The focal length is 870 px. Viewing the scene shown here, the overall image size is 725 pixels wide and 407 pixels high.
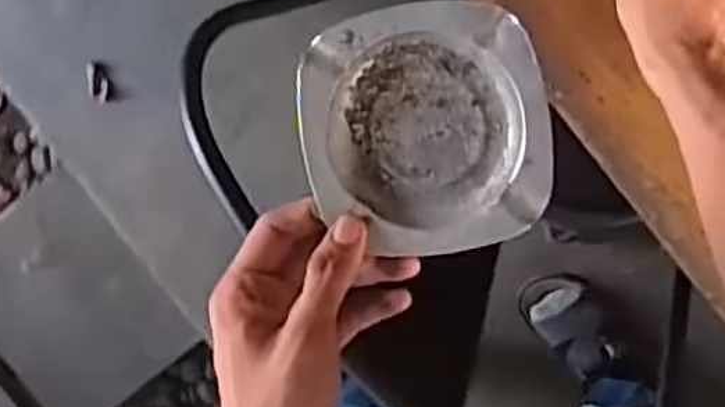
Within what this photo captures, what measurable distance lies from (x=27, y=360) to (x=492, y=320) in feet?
2.985

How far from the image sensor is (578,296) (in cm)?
129.0

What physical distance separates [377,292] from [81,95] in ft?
3.584

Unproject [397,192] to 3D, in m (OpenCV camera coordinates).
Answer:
(0.017, -0.006, 0.411)

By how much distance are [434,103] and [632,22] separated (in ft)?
0.652

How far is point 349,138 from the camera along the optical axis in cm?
40.8

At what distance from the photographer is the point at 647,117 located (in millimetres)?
564

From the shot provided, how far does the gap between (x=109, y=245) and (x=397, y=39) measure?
130.5cm

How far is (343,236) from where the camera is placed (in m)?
0.398

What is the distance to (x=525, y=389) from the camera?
4.338 feet

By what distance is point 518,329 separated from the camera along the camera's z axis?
1.314m

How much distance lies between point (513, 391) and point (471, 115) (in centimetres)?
100.7

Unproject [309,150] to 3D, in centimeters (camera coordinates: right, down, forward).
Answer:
(-2.4, -2.5, 40.2)

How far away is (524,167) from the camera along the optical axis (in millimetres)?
385

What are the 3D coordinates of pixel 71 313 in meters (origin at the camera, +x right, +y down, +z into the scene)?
(-0.526, 0.197, 1.631)

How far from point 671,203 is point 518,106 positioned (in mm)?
234

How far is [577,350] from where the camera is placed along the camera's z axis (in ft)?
4.204

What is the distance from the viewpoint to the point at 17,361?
5.569 feet
